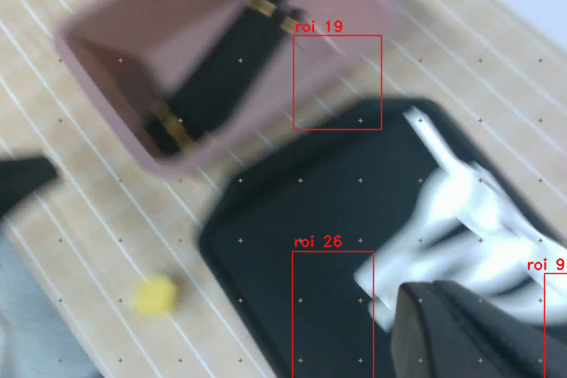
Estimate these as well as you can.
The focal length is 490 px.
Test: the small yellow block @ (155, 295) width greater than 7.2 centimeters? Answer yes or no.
no

